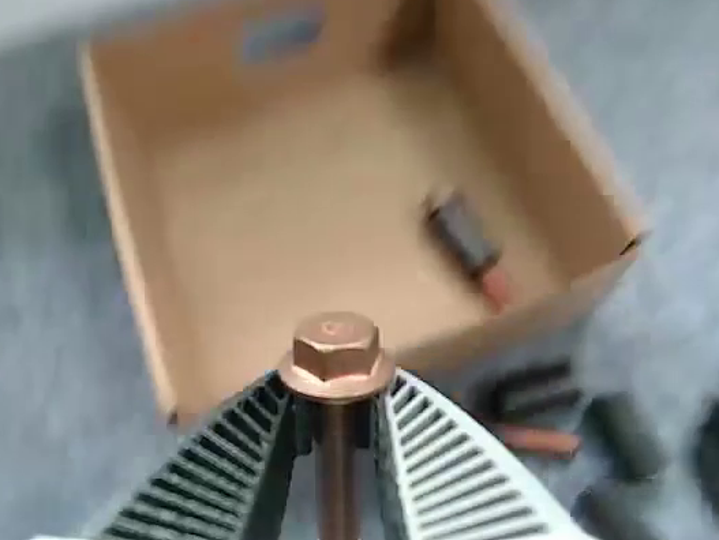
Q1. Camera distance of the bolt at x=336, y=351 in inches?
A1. Maybe 4.0 inches.

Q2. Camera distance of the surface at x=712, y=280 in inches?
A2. Maybe 11.3 inches.

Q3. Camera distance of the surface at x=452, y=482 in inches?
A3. Maybe 3.4 inches.

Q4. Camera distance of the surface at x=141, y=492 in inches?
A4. Maybe 3.3 inches.

